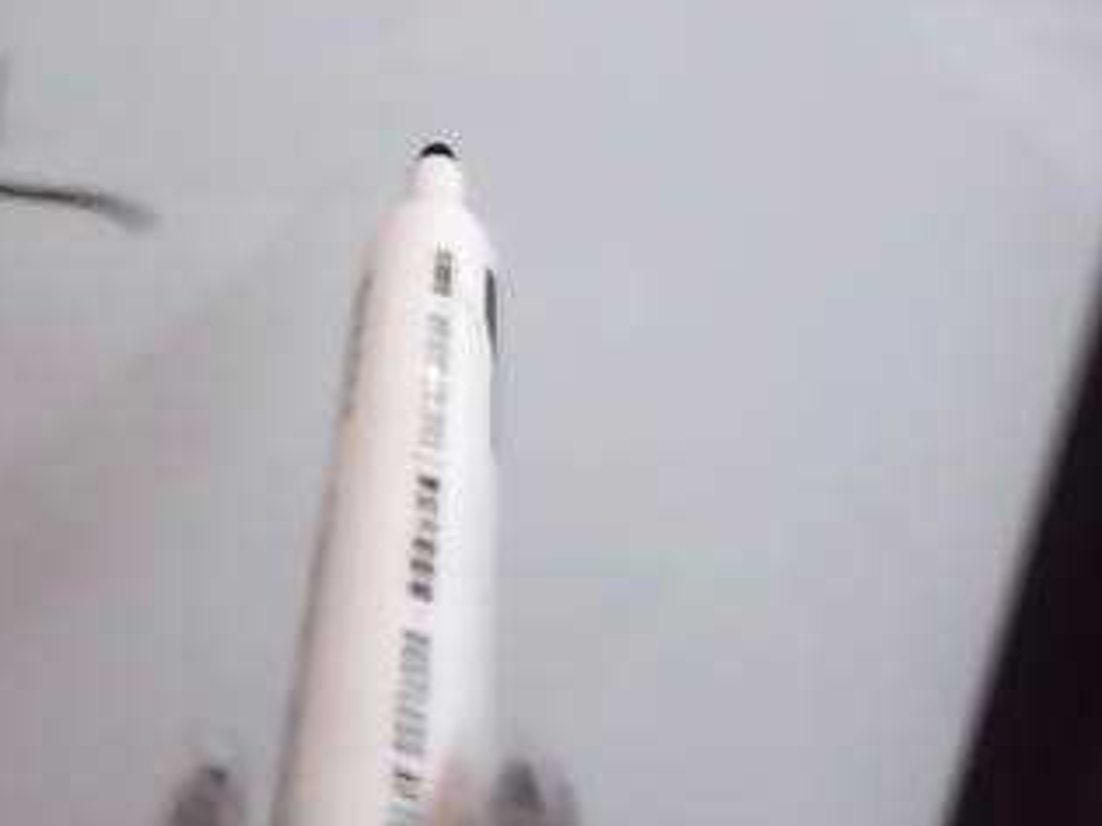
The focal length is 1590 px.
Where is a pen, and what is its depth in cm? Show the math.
Pixel: (411, 533)
Edge pixels: (314, 579), (493, 608)
Size in the image = √((493 - 314)² + (608 - 579)²) = 181 px
True size ≈ 1.3 cm
Distance from the camera = focal length × true size / size in the image = 1590 × 1.3 / 181 = 11.4 cm
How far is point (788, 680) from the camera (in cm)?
29.5
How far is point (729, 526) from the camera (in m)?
0.288
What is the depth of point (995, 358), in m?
0.274
